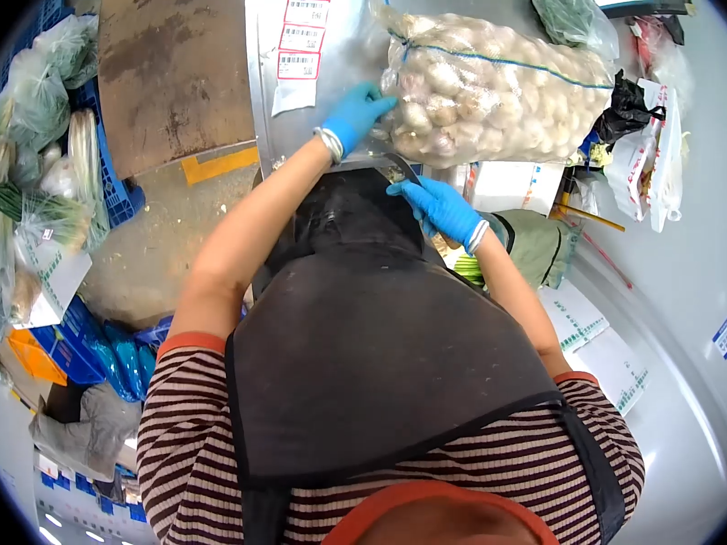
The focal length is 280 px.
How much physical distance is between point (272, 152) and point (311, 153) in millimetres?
174

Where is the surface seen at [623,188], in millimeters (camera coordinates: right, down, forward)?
(874, -286, 602)

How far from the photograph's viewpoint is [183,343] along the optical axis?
0.640 feet

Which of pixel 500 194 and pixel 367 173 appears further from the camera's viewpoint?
pixel 500 194

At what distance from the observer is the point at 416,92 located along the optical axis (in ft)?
1.028

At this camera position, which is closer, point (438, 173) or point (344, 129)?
point (344, 129)

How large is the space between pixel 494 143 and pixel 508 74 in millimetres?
112

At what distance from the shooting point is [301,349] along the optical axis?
0.613ft

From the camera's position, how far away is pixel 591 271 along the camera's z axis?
1397 millimetres

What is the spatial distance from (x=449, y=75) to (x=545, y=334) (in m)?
0.368

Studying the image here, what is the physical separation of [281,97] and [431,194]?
0.290 m

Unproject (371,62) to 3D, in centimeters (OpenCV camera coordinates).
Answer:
(0.9, -35.7, 37.8)

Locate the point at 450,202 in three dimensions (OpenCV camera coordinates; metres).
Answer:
(0.118, -0.095, 0.360)

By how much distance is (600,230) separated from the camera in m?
1.348

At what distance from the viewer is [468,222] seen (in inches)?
13.85

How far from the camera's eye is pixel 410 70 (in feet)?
0.993

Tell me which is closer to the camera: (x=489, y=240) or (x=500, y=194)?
(x=489, y=240)

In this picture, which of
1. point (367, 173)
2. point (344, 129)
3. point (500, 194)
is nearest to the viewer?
point (344, 129)

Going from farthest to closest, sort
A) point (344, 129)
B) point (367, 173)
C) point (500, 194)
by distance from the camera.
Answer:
point (500, 194) → point (367, 173) → point (344, 129)

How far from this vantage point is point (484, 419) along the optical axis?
126 millimetres

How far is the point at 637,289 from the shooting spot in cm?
127.7

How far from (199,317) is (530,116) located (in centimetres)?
49.3

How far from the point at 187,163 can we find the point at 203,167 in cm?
8.8
